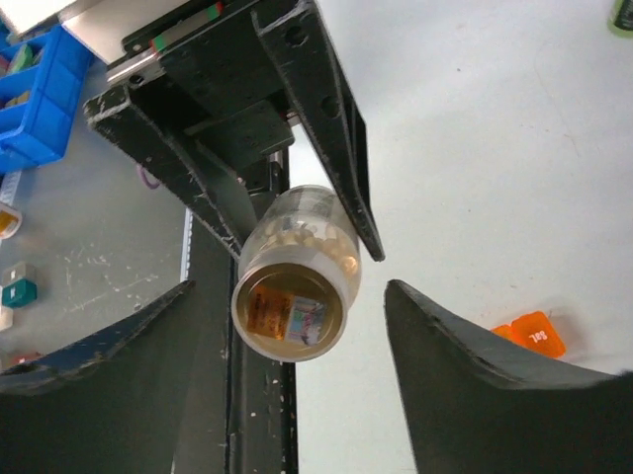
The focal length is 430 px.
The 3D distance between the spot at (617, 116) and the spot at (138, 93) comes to 18.8 inches.
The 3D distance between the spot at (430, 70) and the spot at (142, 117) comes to 18.2 inches.
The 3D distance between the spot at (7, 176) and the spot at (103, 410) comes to 31.8 inches.
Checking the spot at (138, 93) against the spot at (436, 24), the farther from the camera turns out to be the spot at (436, 24).
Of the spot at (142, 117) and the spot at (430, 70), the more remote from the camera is the spot at (430, 70).
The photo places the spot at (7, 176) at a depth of 27.4 inches.
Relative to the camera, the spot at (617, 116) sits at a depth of 17.6 inches.
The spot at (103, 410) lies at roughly 2.8 inches from the camera.
